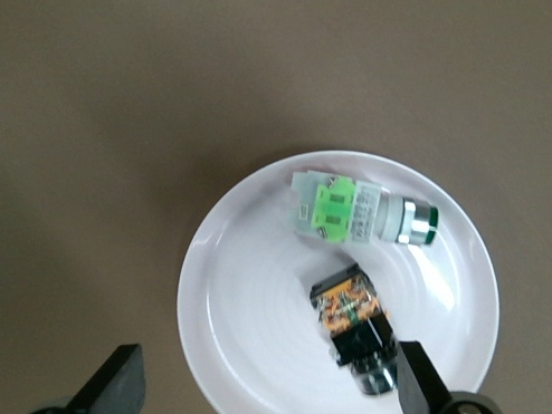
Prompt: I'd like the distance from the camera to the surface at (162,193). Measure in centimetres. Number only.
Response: 27

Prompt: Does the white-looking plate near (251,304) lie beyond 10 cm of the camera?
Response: Yes.

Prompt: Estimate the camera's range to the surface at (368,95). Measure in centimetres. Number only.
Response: 25

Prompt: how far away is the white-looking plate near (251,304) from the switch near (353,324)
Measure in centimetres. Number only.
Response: 6

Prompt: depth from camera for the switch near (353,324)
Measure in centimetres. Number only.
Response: 24

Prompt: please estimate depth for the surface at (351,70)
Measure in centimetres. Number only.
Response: 25

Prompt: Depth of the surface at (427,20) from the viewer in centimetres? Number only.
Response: 24

